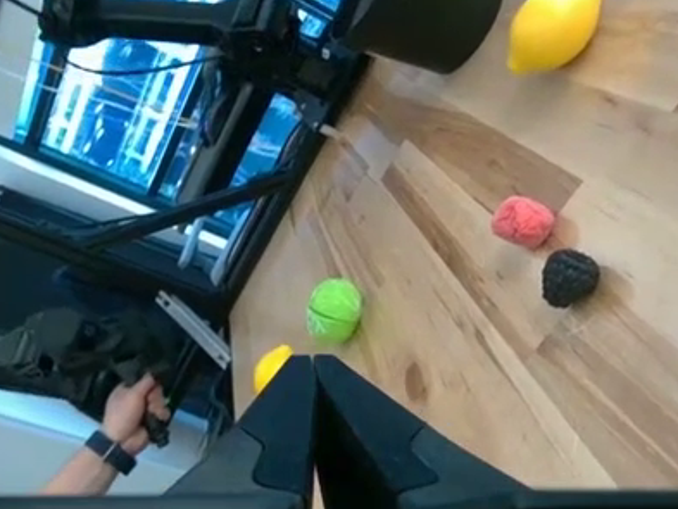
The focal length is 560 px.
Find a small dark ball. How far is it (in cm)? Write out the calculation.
Position in the image: (570, 275)
Endpoints: (571, 249), (571, 304)
Size in the image = 304 - 249 = 55 px
Actual size ~ 2.6 cm
Distance = focal length * actual size / size in the image = 560 * 2.6 / 55 = 26.5 cm
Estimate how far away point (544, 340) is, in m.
0.279
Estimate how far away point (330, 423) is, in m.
0.086
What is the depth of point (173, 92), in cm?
340.3
